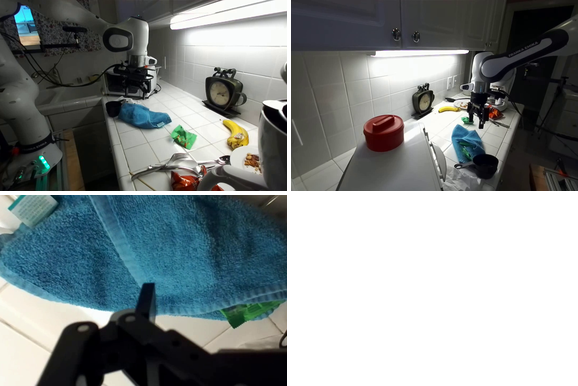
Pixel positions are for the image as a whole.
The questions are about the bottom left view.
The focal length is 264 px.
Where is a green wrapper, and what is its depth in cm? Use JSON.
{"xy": [251, 312], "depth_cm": 27.0}
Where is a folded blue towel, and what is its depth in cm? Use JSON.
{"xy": [168, 236], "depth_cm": 23.5}
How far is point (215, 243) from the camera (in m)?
0.236
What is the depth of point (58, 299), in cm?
25.1
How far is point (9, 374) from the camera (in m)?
0.312
